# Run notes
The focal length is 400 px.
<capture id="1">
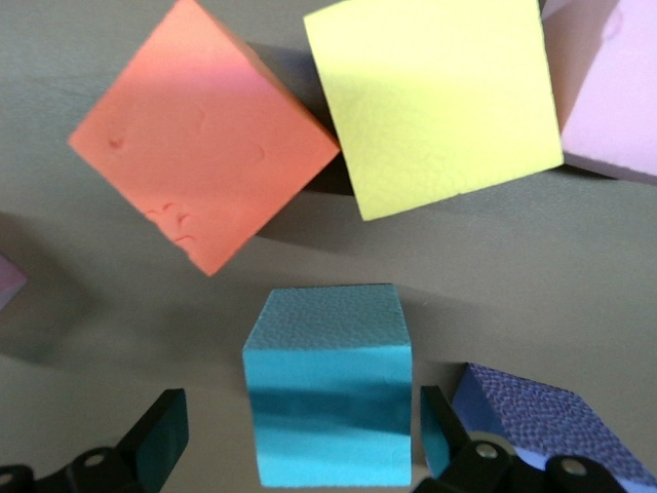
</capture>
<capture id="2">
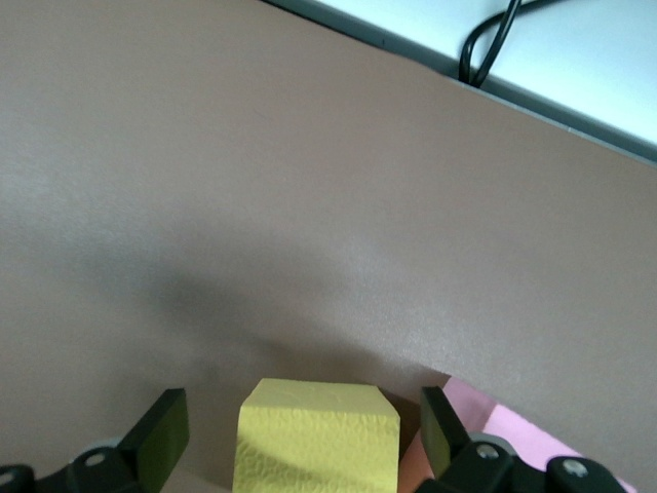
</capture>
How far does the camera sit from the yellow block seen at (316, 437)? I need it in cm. Around 14.2 centimetres
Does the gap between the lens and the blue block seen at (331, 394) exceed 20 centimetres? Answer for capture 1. No
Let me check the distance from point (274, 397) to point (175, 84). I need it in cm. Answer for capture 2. Around 18.4 centimetres
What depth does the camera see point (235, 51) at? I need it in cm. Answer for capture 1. Around 11.1 centimetres
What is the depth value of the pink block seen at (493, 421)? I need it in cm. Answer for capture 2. Around 17.2 centimetres
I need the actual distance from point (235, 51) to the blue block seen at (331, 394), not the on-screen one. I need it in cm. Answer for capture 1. Around 11.3 centimetres
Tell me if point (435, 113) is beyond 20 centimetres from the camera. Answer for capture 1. No
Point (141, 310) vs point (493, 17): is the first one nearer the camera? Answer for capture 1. No
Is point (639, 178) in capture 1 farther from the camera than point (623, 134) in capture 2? No
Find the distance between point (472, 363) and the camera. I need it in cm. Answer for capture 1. Around 19.6 centimetres
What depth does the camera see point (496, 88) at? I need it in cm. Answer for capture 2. Around 24.2 centimetres
